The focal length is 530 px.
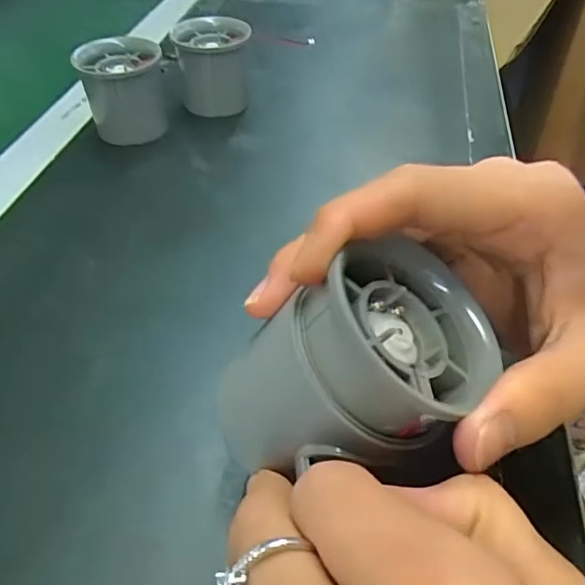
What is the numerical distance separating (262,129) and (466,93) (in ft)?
0.523

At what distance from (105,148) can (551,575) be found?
1.144 ft

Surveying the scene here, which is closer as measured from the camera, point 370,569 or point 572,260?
point 370,569

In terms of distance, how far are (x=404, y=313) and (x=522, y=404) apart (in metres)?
0.041

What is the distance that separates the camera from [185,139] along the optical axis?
0.358 meters

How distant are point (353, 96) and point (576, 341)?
32.1 cm

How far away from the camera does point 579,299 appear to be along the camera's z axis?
14.5 centimetres

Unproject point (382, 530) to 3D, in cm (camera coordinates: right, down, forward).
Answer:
(1.5, 4.1, 9.1)

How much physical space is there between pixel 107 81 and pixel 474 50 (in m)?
0.319

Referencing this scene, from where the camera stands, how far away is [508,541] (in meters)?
0.111

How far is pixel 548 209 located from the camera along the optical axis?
5.31 inches

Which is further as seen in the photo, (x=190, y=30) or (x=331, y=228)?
(x=190, y=30)

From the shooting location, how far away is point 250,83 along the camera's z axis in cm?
41.1

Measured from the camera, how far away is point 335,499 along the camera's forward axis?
4.06 inches

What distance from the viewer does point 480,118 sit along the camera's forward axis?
0.384 meters

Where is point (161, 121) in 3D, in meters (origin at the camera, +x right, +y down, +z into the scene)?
(-0.091, -0.118, 0.367)

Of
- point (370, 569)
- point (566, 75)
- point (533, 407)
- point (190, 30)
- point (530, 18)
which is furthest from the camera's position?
point (530, 18)

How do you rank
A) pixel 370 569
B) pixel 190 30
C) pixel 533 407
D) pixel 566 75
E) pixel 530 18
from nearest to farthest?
pixel 370 569 → pixel 533 407 → pixel 190 30 → pixel 566 75 → pixel 530 18

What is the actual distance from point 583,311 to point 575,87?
1.269 ft

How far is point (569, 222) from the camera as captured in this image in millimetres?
138

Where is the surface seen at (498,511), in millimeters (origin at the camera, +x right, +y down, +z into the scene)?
(45, 48, 117)

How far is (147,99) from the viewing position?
0.346 m
